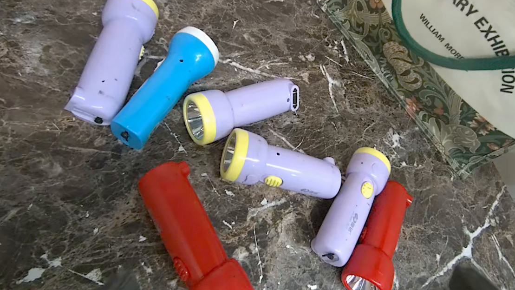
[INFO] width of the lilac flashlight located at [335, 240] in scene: 0.04 m.
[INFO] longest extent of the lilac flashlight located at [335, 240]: 0.12 m.
